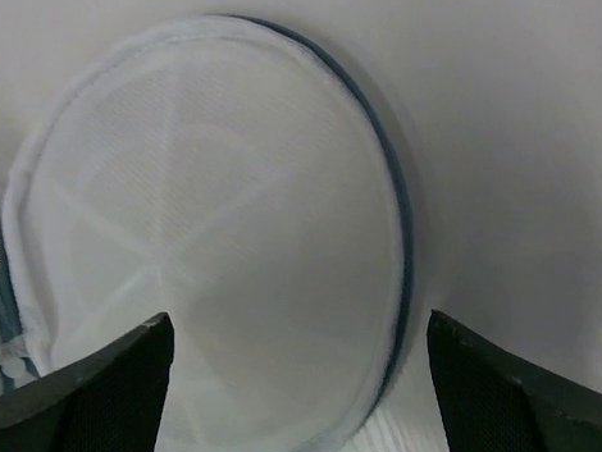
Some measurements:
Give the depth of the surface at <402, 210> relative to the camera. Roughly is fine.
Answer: 152 millimeters
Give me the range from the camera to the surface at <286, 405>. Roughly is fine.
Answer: 170 millimeters
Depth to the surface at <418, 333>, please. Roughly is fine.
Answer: 150 millimeters
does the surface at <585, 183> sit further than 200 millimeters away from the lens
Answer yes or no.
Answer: No
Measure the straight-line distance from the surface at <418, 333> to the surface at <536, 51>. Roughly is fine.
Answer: 86 millimeters
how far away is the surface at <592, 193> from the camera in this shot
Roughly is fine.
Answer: 131 millimeters
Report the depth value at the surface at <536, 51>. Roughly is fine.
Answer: 136 millimeters
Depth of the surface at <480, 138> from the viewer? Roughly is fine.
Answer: 143 millimeters
